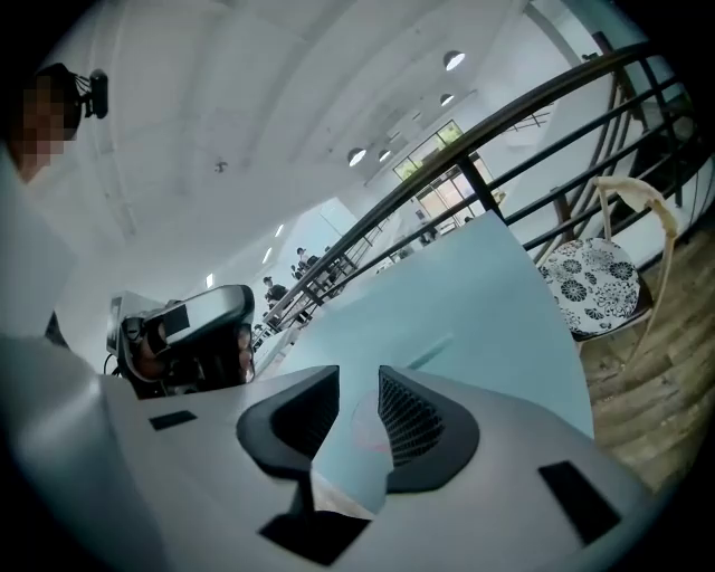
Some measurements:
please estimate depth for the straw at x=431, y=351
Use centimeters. 31.5 cm
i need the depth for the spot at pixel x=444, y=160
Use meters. 0.549 m
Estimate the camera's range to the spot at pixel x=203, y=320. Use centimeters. 10.7 cm
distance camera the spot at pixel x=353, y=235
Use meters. 0.939 m
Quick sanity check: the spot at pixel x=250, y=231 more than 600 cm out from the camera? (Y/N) N
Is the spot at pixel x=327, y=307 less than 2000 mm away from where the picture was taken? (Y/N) Y
